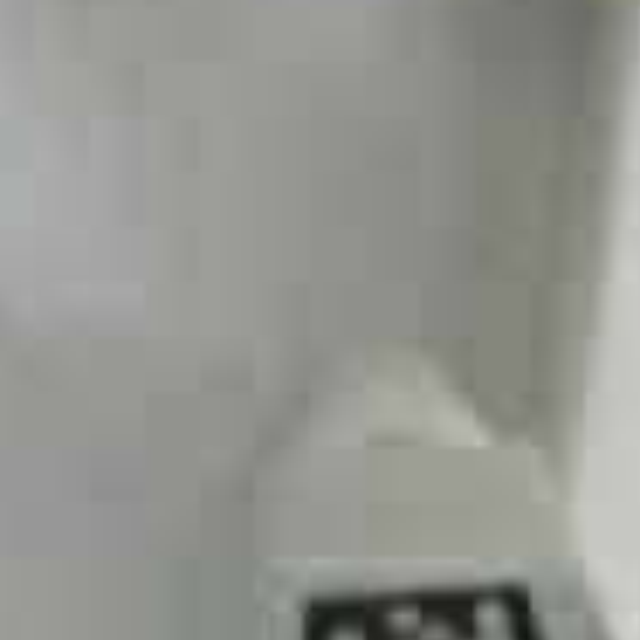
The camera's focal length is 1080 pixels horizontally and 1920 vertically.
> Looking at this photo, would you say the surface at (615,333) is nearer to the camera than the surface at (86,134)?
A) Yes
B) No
A
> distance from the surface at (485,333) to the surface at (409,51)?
1.0 in.
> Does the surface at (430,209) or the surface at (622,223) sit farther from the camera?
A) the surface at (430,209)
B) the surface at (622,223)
A
